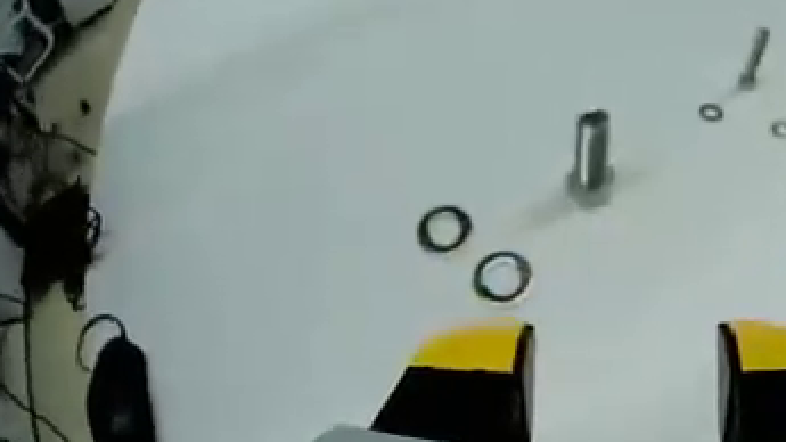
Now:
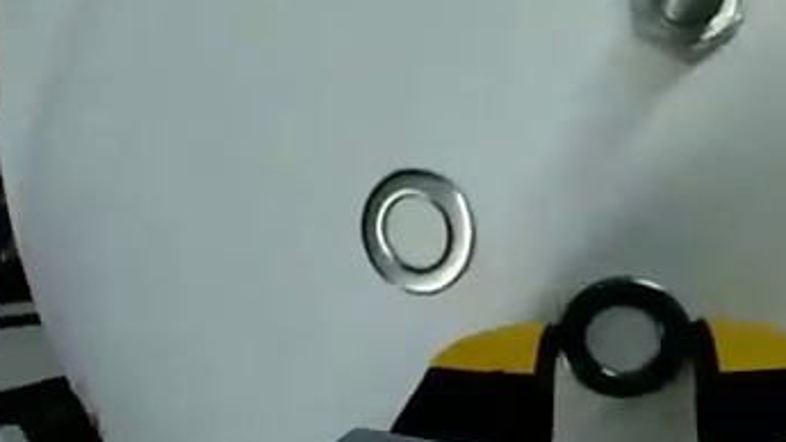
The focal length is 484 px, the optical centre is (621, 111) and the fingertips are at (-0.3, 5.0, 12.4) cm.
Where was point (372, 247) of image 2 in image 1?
[420, 230]
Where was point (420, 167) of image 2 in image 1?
[456, 207]
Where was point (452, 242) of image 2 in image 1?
[461, 239]
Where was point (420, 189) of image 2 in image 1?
[455, 214]
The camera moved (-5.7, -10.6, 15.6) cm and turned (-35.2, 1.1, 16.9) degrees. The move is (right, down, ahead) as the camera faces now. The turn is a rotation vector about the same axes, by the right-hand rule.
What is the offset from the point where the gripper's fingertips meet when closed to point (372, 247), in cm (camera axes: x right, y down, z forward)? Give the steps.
Match in image 1: (420, 230)
Lens distortion: significant, but it mostly cancels in the depth
Without the rotation = (420, 230) rotated by (35.2, -1.1, -16.9) degrees = (407, -16)
Parallax in y = -16 - 247 = -263 px
Pixels from centre = -16 - 111 = -127 px
Depth = (focal length * move down - pixels from centre * move ahead) / parallax = (484 * (-10.6) - (-127) * 15.6) / (-263) = (-5130.4 - (-1981.2)) / (-263) = -3149.2 / (-263) = 12.0 cm
Right of the camera ≈ -7.0 cm
Down from the camera ≈ 3.8 cm
From the fingertips = (right, down, depth) - fingertips = (-7.0, 3.8, 12.0) - (-0.3, 5.0, 12.4) = (-6.7, -1.2, -0.4) cm
Would closing now pinch that exact spot? no
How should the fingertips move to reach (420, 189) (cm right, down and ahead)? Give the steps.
Match in image 1: (455, 214)
Lens distortion: too large to triangulate
Estimated depth ≈ 13.2 cm
Right of the camera ≈ -5.9 cm
Down from the camera ≈ 2.3 cm
From the fingertips = (right, down, depth) - fingertips = (-5.9, 2.3, 13.2) - (-0.3, 5.0, 12.4) = (-5.6, -2.7, 0.8) cm
Would closing now pinch that exact spot? no
